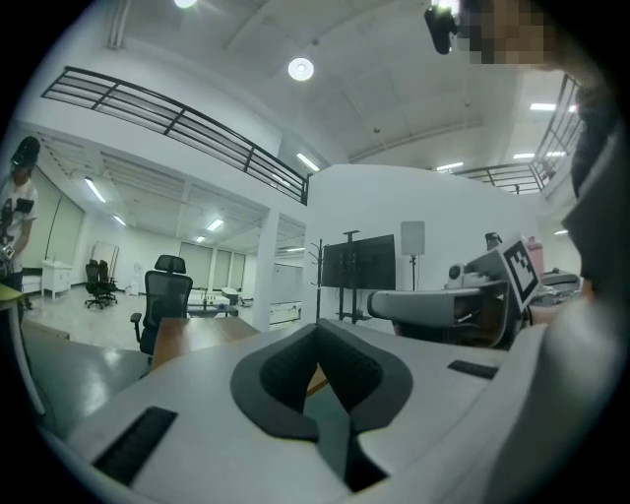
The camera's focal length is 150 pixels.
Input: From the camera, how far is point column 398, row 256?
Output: 6.5 ft from the camera.
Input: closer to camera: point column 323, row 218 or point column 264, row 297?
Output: Point column 264, row 297 is nearer.
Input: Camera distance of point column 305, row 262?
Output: 10.3 ft.
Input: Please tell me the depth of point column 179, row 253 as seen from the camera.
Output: Estimated at 15.9 ft.
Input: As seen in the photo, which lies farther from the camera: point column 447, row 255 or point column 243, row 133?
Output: Point column 243, row 133, I'd say.
